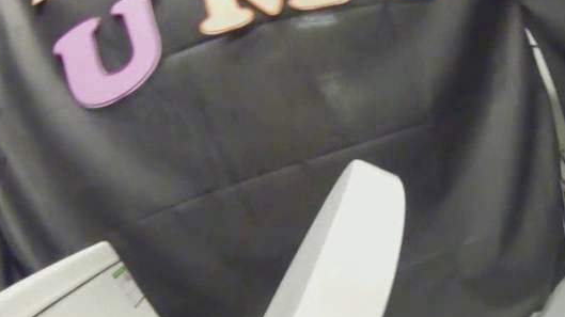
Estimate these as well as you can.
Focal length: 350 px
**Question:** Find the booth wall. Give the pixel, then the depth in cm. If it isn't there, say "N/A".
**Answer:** (317, 122), 71 centimetres

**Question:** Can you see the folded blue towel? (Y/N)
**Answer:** N.

